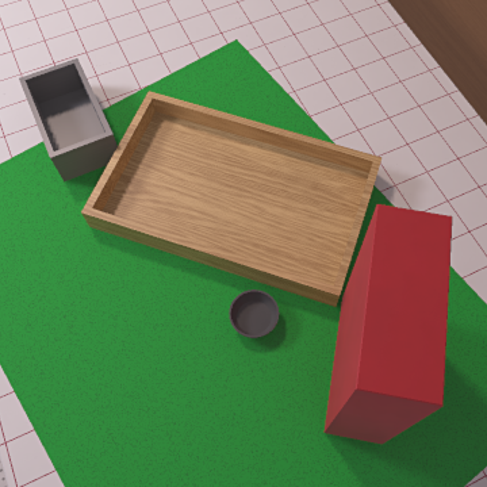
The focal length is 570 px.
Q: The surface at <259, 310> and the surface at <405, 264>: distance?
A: approx. 8.8 inches
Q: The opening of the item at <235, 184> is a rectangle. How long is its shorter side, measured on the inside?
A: approx. 6.2 inches
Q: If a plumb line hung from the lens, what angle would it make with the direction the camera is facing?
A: approx. 26 deg
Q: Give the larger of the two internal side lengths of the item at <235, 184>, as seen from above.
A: approx. 10.6 inches
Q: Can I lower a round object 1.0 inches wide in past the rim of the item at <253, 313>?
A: yes
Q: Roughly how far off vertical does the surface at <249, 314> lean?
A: approx. 90 deg
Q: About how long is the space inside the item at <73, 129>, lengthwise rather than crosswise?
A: approx. 4.4 inches
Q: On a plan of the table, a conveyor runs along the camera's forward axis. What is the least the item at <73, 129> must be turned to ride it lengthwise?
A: approx. 22 deg
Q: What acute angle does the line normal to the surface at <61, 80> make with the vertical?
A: approx. 90 deg
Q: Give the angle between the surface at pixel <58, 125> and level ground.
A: approx. 0 deg
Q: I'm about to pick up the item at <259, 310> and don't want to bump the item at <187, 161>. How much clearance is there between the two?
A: approx. 0.6 inches
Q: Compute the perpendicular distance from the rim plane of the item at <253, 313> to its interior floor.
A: approx. 0.5 inches
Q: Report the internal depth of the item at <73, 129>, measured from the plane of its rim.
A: approx. 1.7 inches
